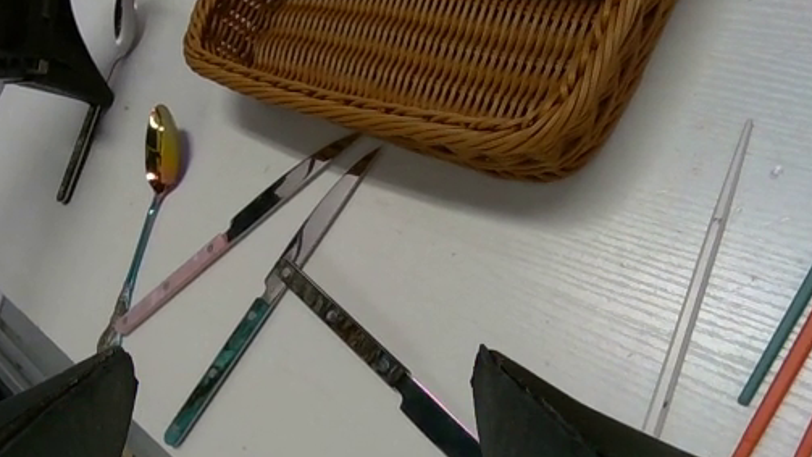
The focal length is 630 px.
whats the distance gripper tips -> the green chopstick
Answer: ~217 mm.
